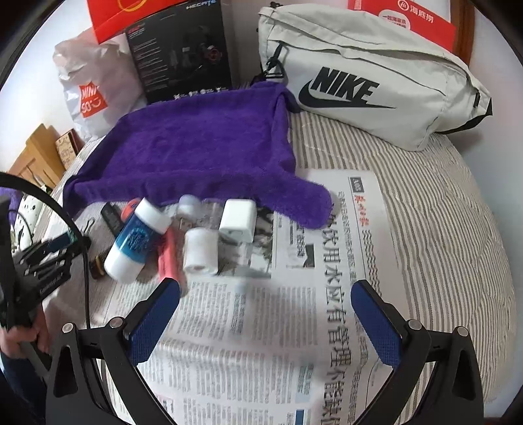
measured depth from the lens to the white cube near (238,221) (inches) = 6
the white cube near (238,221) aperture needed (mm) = 30
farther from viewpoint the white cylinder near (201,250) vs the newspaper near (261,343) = white cylinder
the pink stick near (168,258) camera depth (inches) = 6
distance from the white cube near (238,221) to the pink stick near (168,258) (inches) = 3
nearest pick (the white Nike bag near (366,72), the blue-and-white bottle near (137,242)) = blue-and-white bottle
